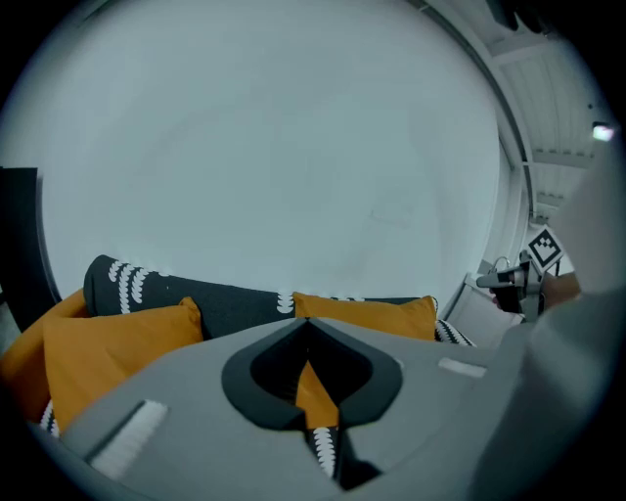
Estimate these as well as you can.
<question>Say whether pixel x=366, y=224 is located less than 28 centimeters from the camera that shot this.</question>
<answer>nope</answer>
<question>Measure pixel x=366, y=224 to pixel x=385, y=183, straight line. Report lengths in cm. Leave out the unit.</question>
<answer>14.6</answer>
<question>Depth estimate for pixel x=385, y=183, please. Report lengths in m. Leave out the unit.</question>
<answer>0.407</answer>
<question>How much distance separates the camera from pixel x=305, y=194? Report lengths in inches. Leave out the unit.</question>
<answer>14.7</answer>
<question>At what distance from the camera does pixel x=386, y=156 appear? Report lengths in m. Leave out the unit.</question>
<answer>0.381</answer>
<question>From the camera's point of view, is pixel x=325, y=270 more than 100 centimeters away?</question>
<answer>nope</answer>
